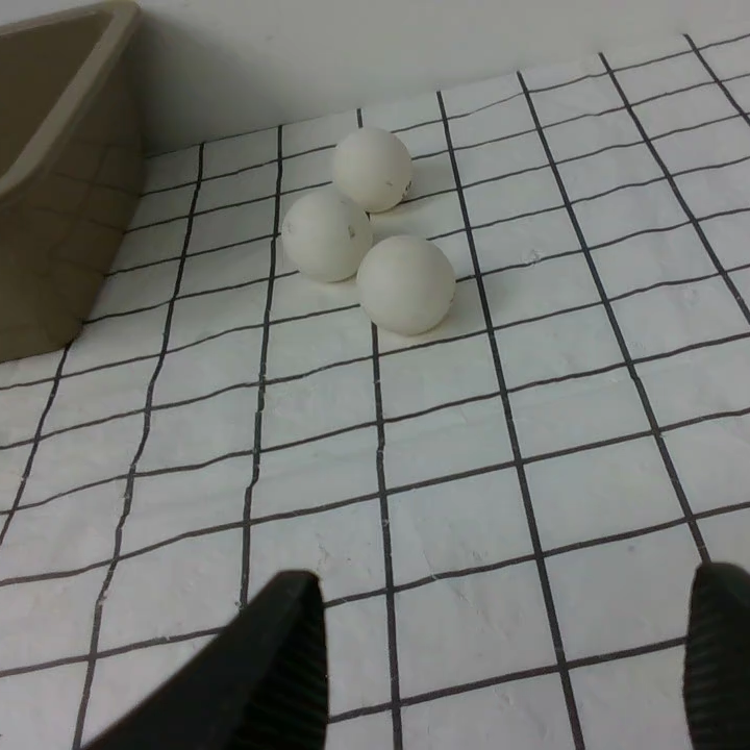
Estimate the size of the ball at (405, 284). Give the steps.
True size: about 4.0 cm
Opposite edges: (358, 268), (452, 300)
Size in pixels = sqrt((452 - 358)^2 + (300 - 268)^2) = 99 px
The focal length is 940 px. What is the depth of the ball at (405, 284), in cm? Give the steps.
Depth = focal length * true size / size in pixels = 940 * 4.0 / 99 = 38.0 cm
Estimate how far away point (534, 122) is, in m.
0.517
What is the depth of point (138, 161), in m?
0.541
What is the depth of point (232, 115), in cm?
57.1
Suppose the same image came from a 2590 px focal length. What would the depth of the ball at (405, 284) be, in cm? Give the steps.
Depth = focal length * true size / size in pixels = 2590 * 4.0 / 99 = 104.6 cm
